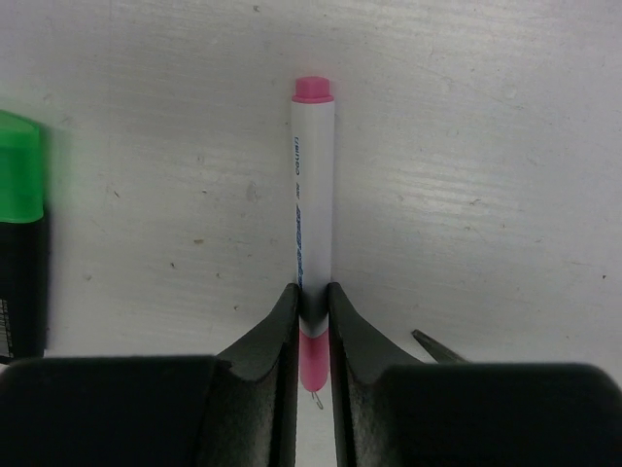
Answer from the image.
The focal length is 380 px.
Would you say the point at (x=177, y=85) or the point at (x=167, y=341) is farther from the camera?

the point at (x=167, y=341)

Distance from the thin white pen at (x=313, y=215) to the marker at (x=19, y=224)?

approx. 100 millimetres

What's the depth of the point at (x=379, y=23) in this frame?

approx. 112 millimetres

Give the depth of the marker at (x=19, y=224) relative to the camera.

approx. 128 millimetres

Need depth of the thin white pen at (x=313, y=215) from the camera.

approx. 131 millimetres

